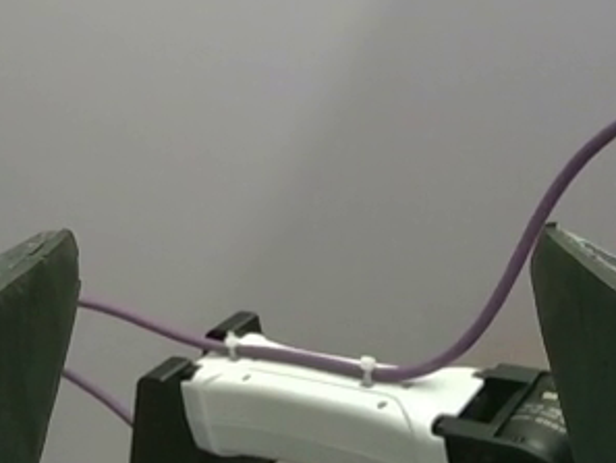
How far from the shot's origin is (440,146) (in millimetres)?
977

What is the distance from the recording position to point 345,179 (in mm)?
955

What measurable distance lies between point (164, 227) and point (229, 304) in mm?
124

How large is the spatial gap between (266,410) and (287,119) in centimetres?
50.1

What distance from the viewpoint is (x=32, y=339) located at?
0.126 meters

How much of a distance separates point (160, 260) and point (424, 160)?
1.083 ft

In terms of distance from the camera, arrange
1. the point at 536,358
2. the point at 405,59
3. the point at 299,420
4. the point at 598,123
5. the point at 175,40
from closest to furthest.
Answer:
the point at 299,420 → the point at 175,40 → the point at 405,59 → the point at 598,123 → the point at 536,358

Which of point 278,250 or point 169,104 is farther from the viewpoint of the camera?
point 278,250

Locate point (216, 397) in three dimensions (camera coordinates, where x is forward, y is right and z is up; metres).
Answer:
(0.479, -0.052, -0.094)

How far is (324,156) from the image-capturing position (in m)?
0.939

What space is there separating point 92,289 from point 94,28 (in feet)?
0.946

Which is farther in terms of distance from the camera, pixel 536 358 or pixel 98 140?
pixel 536 358

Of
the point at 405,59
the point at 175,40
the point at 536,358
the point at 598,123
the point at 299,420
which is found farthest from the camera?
the point at 536,358

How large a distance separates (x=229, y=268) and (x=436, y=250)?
0.261m

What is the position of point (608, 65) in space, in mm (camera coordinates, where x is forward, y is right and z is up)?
(1006, 378, 208)

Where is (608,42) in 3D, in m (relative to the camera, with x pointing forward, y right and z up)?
(0.995, 0.375, 0.235)

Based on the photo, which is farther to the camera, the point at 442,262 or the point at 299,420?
the point at 442,262

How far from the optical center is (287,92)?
0.900 m

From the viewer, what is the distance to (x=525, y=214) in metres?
1.046

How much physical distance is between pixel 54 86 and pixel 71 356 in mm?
303

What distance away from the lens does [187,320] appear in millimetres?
961

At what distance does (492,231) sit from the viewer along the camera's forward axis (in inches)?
40.91

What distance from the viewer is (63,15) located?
80.5 cm
